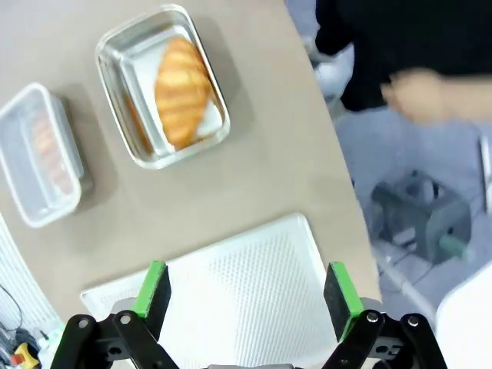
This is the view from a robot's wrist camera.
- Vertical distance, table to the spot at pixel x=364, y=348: 31.3 centimeters
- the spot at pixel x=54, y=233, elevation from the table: 0.0 centimeters
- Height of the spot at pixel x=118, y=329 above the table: 30.2 centimeters
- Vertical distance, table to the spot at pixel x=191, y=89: 4.4 centimeters
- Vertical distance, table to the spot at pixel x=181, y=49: 3.4 centimeters
